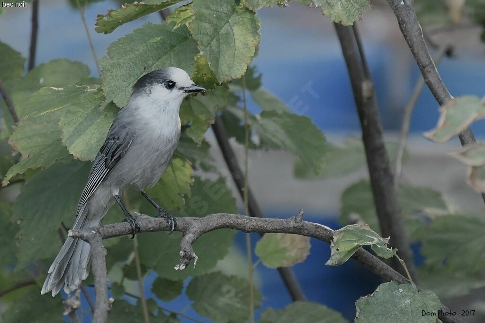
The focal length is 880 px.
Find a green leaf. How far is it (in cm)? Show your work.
Location: (46, 209)
Edges: (18, 268), (75, 161)
Apparent span = √((75 - 18)² + (268 - 161)²) = 121 px
Physical span ≈ 12.6 cm
Depth = focal length · physical span / apparent span = 880 · 12.6 / 121 = 91.6 cm
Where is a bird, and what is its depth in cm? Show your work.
Location: (126, 165)
Edges: (52, 295), (180, 68)
Apparent span = √((180 - 52)² + (295 - 68)²) = 261 px
Physical span ≈ 29.1 cm
Depth = focal length · physical span / apparent span = 880 · 29.1 / 261 = 98.1 cm
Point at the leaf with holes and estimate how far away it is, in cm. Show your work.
Location: (145, 57)
Edges: (102, 80), (189, 33)
Apparent span = √((189 - 102)² + (80 - 33)²) = 99 px
Physical span ≈ 9.4 cm
Depth = focal length · physical span / apparent span = 880 · 9.4 / 99 = 83.6 cm
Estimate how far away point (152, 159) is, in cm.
96.3
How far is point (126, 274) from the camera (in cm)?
97.0
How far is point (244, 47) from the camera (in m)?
0.79
